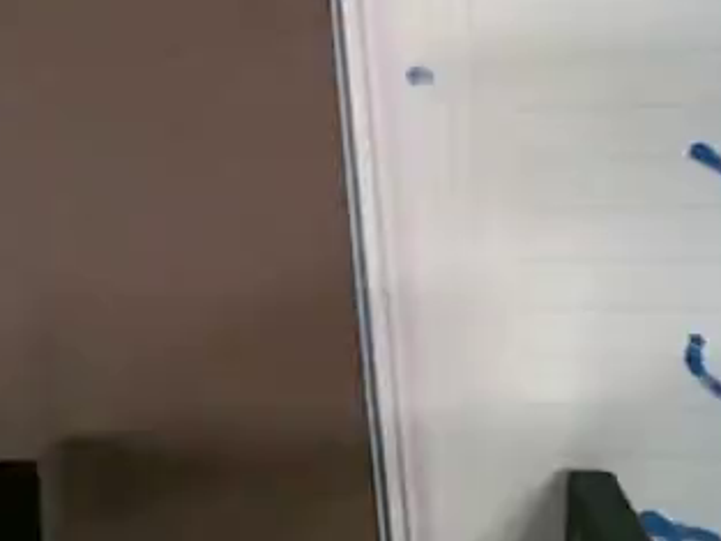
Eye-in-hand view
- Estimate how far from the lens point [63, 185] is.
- 15.2 centimetres
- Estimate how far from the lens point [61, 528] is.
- 15.9 centimetres
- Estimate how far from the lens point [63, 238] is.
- 15.3 centimetres
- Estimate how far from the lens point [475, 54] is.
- 13.9 centimetres
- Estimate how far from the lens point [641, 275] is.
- 14.0 centimetres
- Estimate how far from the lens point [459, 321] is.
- 14.5 centimetres
